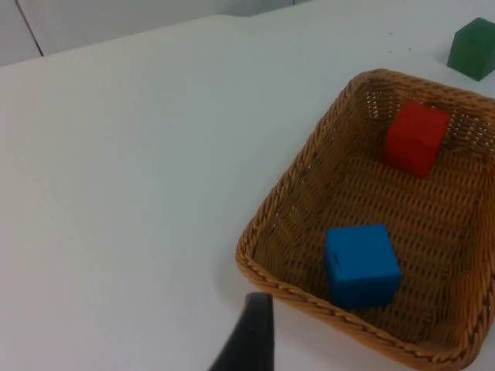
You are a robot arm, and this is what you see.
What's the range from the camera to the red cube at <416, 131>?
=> 0.465 m.
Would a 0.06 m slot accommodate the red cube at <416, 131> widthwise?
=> Yes
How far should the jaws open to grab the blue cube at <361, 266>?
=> Maybe 0.058 m.
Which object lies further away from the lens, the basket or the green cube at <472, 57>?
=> The green cube.
